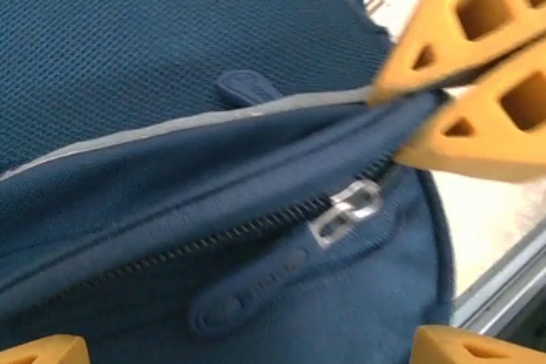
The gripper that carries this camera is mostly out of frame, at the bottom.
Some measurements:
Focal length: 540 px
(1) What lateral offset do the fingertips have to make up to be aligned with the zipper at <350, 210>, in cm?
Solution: 2.1 centimeters to the right
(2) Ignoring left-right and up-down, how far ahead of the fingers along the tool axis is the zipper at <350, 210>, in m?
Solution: About 0.034 meters
